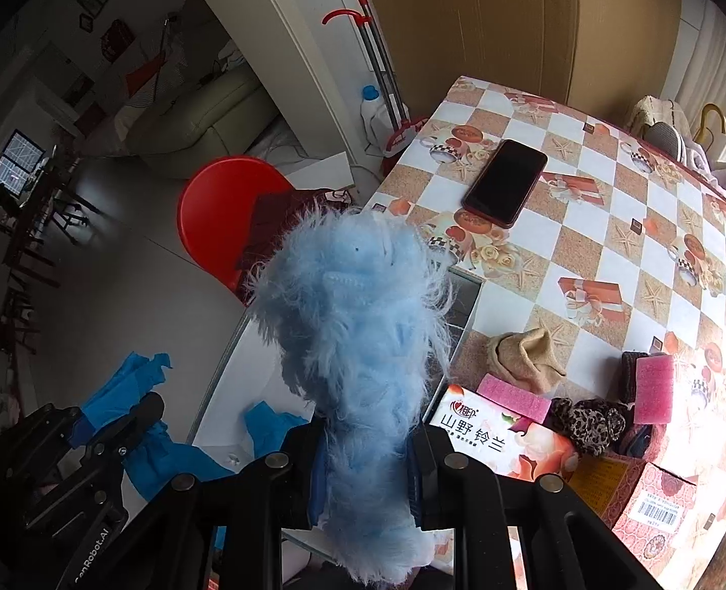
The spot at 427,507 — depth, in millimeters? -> 60 millimeters
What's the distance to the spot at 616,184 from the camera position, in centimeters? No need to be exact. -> 34 centimeters
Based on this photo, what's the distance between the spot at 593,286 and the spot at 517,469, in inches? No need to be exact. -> 9 inches
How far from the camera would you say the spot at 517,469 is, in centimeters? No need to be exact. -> 22 centimeters
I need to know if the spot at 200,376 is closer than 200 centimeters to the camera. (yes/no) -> yes
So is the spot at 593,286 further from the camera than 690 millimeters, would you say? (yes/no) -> no
